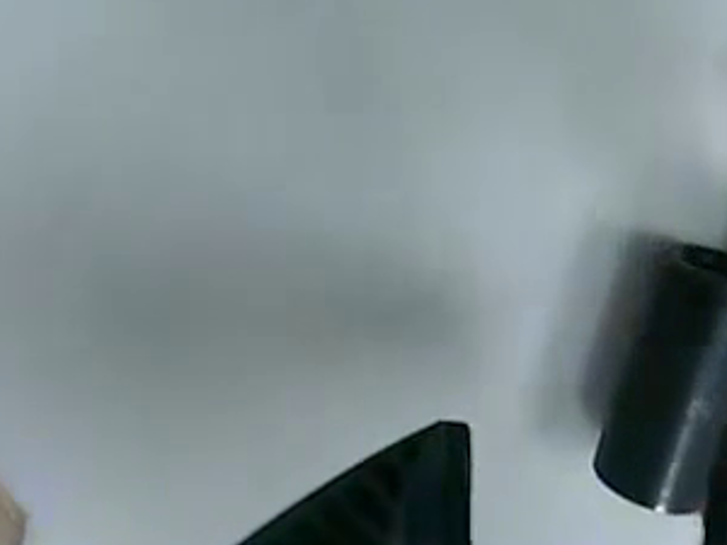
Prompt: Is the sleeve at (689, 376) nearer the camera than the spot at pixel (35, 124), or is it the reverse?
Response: The sleeve at (689, 376)

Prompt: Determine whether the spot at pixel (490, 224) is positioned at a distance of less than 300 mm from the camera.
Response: Yes

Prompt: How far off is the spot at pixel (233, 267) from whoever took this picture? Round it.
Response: 16 cm

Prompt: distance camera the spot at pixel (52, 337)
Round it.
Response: 17 cm

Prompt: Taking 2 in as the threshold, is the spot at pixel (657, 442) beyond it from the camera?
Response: Yes

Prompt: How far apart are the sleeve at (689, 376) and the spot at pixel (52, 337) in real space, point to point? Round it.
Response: 9 cm

